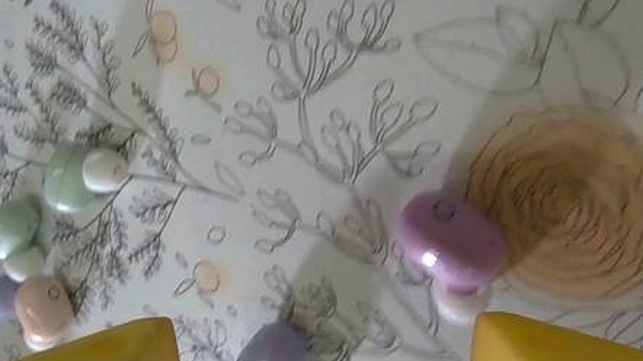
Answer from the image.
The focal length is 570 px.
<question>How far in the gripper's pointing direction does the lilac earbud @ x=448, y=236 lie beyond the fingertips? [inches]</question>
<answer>0.8 in in the pointing direction.</answer>
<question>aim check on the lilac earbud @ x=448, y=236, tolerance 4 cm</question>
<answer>Yes</answer>
